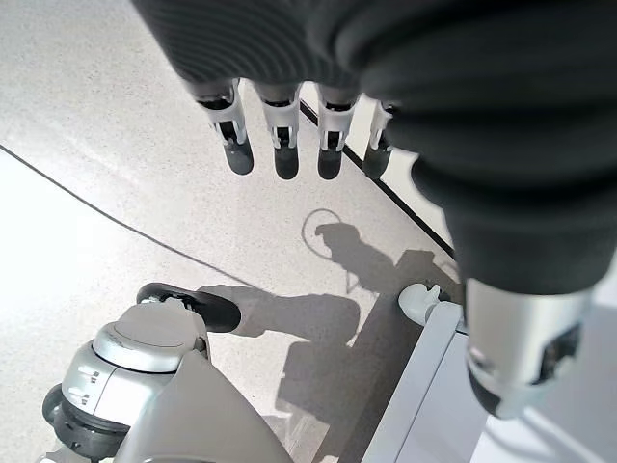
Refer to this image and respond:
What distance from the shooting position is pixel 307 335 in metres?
0.734

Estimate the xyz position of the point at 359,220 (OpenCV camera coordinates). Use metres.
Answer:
(0.144, -0.093, 0.793)

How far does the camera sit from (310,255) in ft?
2.433

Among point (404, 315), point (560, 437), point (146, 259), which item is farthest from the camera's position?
point (404, 315)

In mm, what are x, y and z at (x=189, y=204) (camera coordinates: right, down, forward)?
(-242, -106, 619)

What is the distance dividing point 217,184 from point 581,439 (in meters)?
0.713

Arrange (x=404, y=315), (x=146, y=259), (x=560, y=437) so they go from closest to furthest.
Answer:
(x=560, y=437)
(x=146, y=259)
(x=404, y=315)

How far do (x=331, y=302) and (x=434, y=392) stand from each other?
0.293 m

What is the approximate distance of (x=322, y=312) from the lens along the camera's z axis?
0.749m

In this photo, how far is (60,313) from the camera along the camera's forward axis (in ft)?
1.788

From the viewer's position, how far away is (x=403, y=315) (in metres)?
0.832

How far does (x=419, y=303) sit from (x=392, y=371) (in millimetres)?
203

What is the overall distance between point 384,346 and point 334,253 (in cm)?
29.2

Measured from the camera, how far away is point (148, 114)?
599 mm

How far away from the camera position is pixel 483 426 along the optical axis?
0.484 metres

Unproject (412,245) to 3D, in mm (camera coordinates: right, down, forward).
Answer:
(305, -27, 851)

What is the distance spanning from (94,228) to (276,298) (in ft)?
1.281

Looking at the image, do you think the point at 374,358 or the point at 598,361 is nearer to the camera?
the point at 598,361

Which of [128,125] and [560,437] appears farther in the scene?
[128,125]

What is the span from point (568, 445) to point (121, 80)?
93.5 centimetres

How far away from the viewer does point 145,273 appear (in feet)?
1.924

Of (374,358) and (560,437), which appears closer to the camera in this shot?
(560,437)

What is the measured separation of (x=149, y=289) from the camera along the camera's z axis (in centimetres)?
56.2
